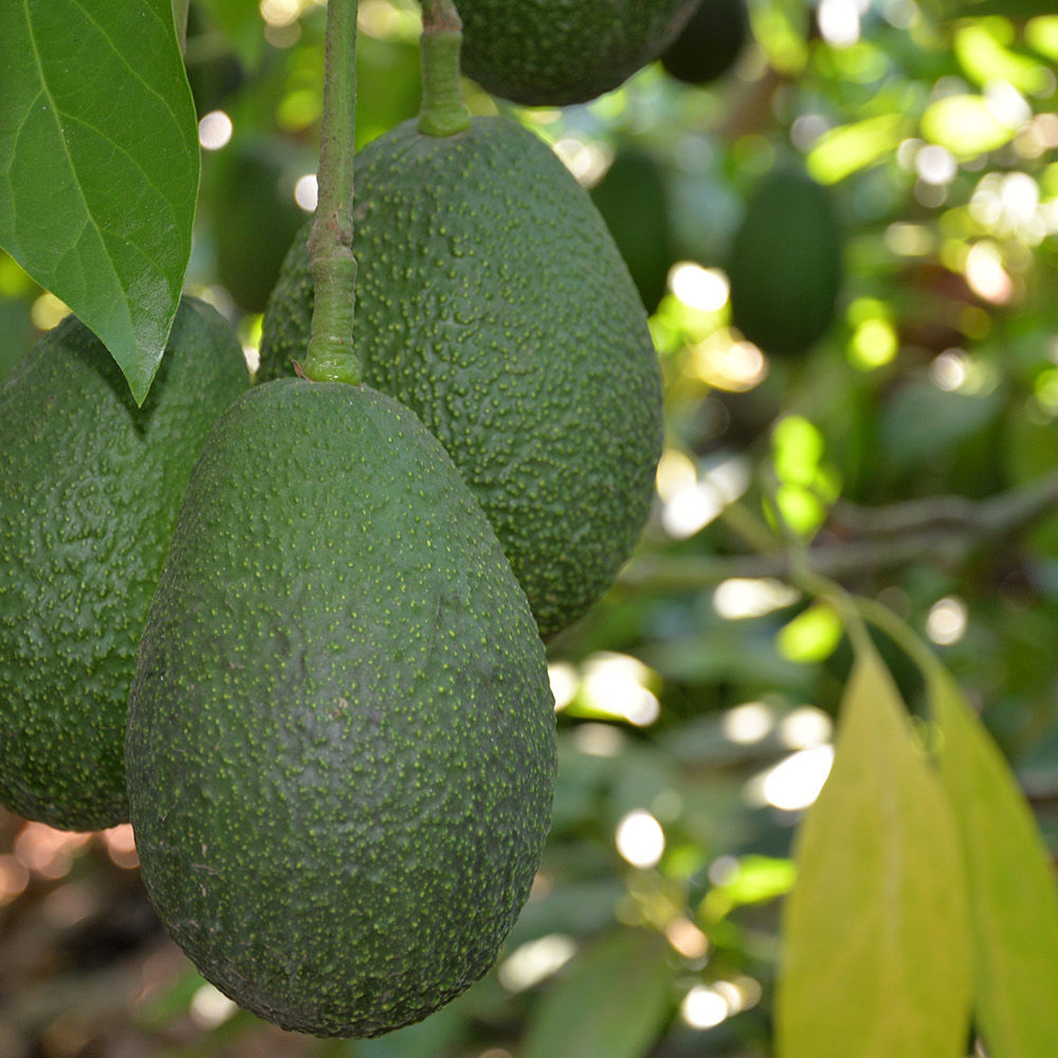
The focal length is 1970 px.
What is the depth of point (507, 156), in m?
0.348
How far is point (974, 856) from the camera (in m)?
0.439
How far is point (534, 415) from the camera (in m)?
0.342
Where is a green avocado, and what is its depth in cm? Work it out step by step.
Position in the image: (339, 717)
Edges: (323, 384), (349, 1035)
Apparent span = sqrt((349 - 323)**2 + (1035 - 384)**2) = 652 px
True span ~ 10.5 cm
Distance = focal length * true span / apparent span = 1970 * 10.5 / 652 = 31.7 cm
